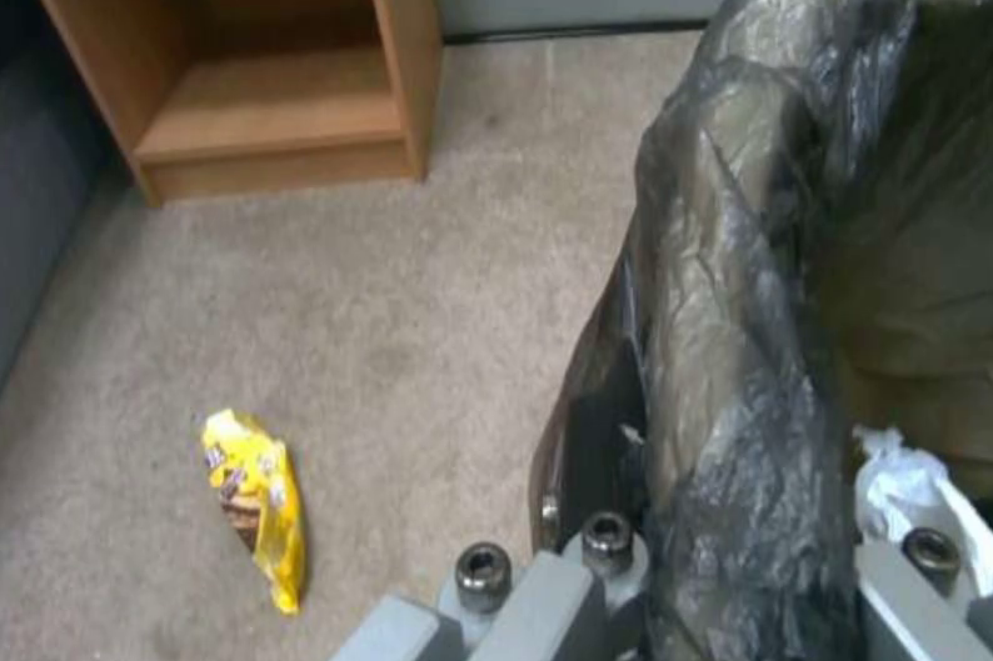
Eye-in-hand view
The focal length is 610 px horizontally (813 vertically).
> Quick check: the yellow snack wrapper at (249, 462) wider than 30 mm?
A: No
B: Yes
B: Yes
> What depth does the camera see the yellow snack wrapper at (249, 462) at?
A: 610 mm
B: 402 mm
A: 610 mm
